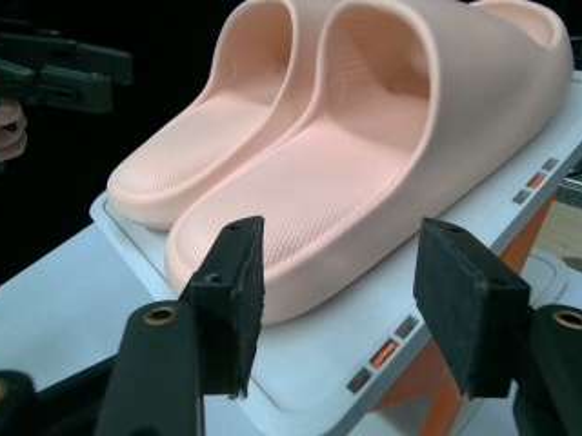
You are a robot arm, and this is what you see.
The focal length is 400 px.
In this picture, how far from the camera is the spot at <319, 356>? Around 0.149 metres.
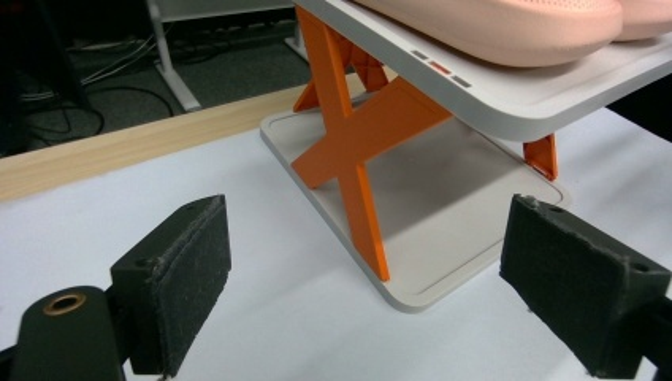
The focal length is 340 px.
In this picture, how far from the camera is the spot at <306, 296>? Around 0.255 metres.
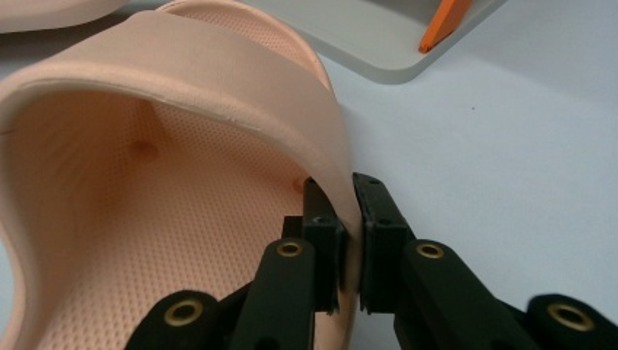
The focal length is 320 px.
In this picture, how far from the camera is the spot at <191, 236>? Around 0.129 metres.
